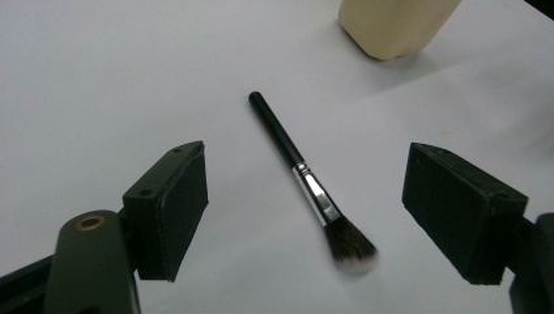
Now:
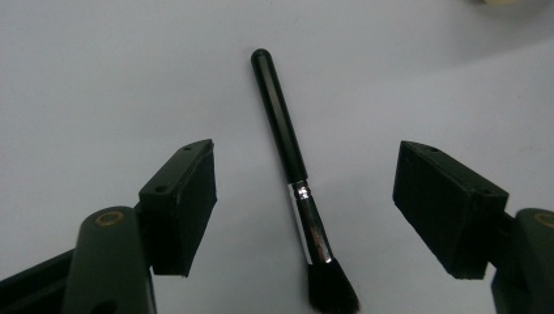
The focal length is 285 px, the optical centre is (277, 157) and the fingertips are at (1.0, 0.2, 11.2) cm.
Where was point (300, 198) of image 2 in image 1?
[302, 172]
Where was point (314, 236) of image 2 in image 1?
[322, 201]
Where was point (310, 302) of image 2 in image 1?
[334, 258]
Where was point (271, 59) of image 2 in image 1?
[263, 97]
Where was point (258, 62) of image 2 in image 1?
[254, 99]
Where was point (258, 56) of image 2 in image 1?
[254, 96]
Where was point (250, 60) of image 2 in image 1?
[247, 99]
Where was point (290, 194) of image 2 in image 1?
[296, 177]
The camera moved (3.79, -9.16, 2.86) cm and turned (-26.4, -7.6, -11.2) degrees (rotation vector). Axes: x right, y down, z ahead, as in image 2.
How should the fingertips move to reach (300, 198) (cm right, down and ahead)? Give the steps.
Match in image 1: (302, 172)
Lens distortion: small
Corrected for the turn = (302, 172) rotated by (26.4, 7.6, 11.2) degrees = (355, 43)
Shift in y = 43 − 198 = -155 px
Pixels from centre = 43 − 157 = -114 px
Depth = (focal length × move down − pixels from centre × move ahead) ÷ shift = (285 × (-9.16) − (-114) × 2.86) ÷ (-155) = (-2610.6 − (-326.04)) ÷ (-155) = -2284.56 ÷ (-155) = 14.7 cm
Right of the camera = (x − centre x) × depth ÷ focal length = (300 − 277) × 14.7 ÷ 285 = 1.2 cm
Down from the camera = (y − centre y) × depth ÷ focal length = (198 − 157) × 14.7 ÷ 285 = 2.1 cm
From the fingertips = (right, down, depth) − fingertips = (1.2, 2.1, 14.7) − (1.0, 0.2, 11.2) = (0.2, 1.9, 3.5) cm
Between the fingers? no
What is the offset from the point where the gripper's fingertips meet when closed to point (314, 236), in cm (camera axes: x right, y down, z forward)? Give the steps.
Match in image 1: (322, 201)
Lens distortion: small
Corrected for the turn = (322, 201) rotated by (26.4, 7.6, 11.2) degrees = (368, 79)
Shift in y = 79 − 236 = -157 px
Pixels from centre = 79 − 157 = -78 px
Depth = (focal length × move down − pixels from centre × move ahead) ÷ shift = (285 × (-9.16) − (-78) × 2.86) ÷ (-157) = (-2610.6 − (-223.08)) ÷ (-157) = -2387.52 ÷ (-157) = 15.2 cm
Right of the camera = (x − centre x) × depth ÷ focal length = (314 − 277) × 15.2 ÷ 285 = 2.0 cm
Down from the camera = (y − centre y) × depth ÷ focal length = (236 − 157) × 15.2 ÷ 285 = 4.2 cm
From the fingertips = (right, down, depth) − fingertips = (2.0, 4.2, 15.2) − (1.0, 0.2, 11.2) = (1.0, 4.0, 4.0) cm
Between the fingers? no
